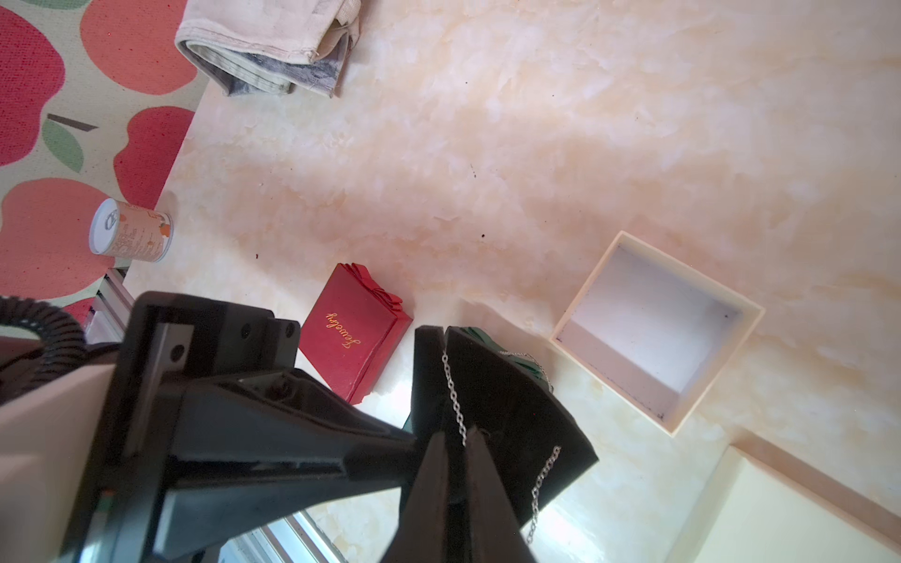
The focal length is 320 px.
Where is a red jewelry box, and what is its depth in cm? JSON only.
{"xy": [358, 321], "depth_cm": 27.0}
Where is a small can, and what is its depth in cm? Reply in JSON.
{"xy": [129, 229], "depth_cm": 43.2}
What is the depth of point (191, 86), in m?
0.534
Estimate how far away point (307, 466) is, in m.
0.095
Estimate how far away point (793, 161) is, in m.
0.202
